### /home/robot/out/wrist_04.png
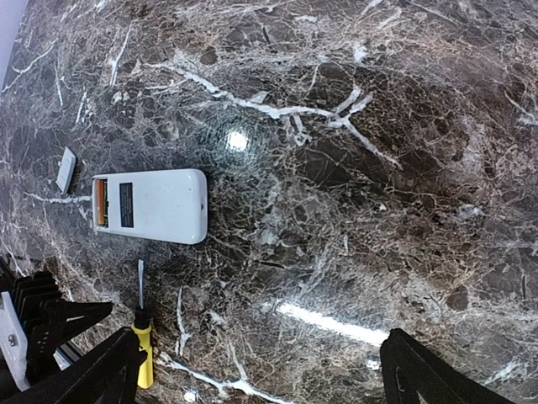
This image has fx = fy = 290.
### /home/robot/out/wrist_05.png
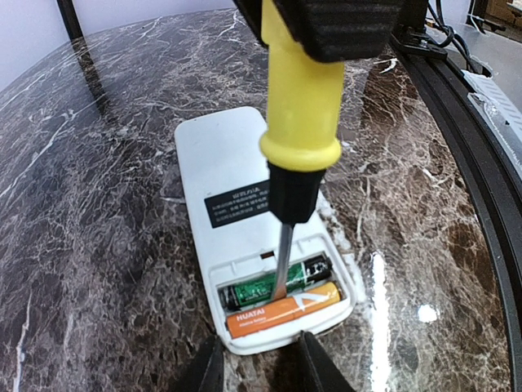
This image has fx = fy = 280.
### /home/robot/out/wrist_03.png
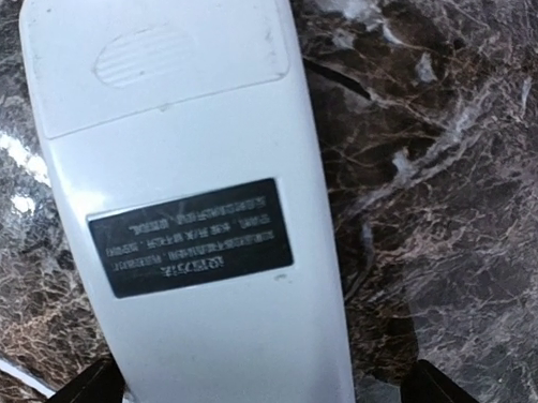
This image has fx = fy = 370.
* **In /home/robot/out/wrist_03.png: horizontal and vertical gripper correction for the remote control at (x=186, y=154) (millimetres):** 13 to the left / 67 up
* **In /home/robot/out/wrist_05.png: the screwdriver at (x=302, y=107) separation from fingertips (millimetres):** 82
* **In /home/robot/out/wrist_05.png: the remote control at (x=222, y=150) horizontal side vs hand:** left
